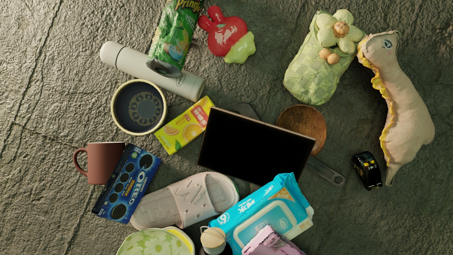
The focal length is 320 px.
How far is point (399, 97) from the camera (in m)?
0.571
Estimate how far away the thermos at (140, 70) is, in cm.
67.8
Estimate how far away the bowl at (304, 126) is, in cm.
66.1
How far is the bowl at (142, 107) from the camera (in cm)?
67.4
